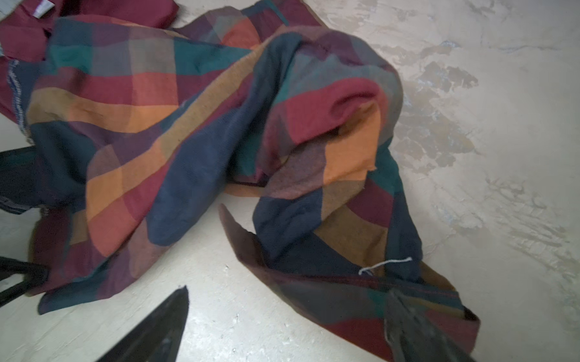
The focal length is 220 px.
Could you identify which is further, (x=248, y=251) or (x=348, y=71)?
(x=248, y=251)

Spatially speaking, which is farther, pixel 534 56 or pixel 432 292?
pixel 534 56

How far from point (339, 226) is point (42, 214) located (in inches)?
13.42

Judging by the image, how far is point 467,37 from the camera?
0.937 feet

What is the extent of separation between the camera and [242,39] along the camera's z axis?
30.1 cm

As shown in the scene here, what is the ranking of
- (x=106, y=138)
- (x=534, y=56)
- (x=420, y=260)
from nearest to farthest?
(x=420, y=260) < (x=106, y=138) < (x=534, y=56)

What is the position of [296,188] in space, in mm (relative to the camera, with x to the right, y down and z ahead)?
(4, 5, 138)

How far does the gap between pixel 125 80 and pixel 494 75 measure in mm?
431

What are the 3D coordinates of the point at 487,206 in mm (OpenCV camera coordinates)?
(194, 23, 218)

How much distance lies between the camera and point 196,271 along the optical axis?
0.220 meters

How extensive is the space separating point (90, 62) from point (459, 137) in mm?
425

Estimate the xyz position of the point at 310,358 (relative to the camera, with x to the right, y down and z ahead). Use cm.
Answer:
(1.8, 14.4, 18.9)

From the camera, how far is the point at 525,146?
234mm

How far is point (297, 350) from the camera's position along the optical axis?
19.2cm

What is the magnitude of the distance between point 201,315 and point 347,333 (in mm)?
144

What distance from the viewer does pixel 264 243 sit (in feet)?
0.529

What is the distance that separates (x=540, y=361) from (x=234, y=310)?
25.5cm

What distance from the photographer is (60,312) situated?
0.715 feet

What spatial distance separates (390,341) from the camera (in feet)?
0.297

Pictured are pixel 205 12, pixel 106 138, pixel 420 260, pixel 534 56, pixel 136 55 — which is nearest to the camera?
pixel 420 260

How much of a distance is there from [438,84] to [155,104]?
1.095ft

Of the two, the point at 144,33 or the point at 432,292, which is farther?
the point at 144,33

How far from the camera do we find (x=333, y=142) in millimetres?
124
